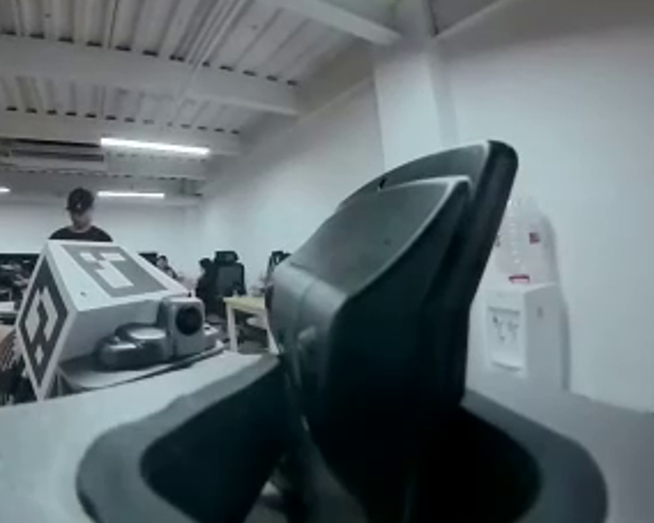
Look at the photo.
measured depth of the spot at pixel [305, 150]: 3.522 m
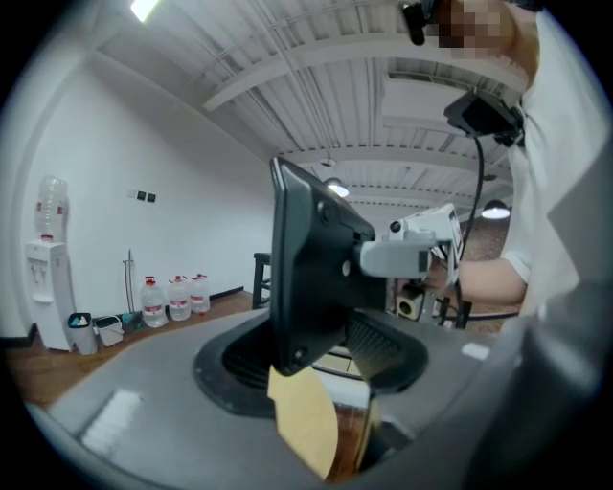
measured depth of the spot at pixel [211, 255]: 1.901 m
